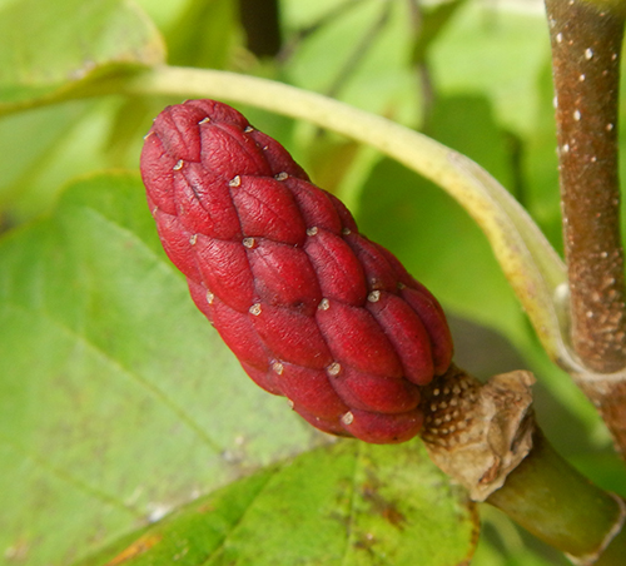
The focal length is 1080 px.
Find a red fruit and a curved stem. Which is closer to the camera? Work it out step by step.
Red fruit: pixel (292, 276), depth: about 17.6 cm
Curved stem: pixel (420, 157), depth: about 21.9 cm
Comparison: 17.6 < 21.9
Closer to the camera: red fruit
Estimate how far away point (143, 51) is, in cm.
26.8
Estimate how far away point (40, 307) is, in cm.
27.9
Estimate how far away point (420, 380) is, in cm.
18.6
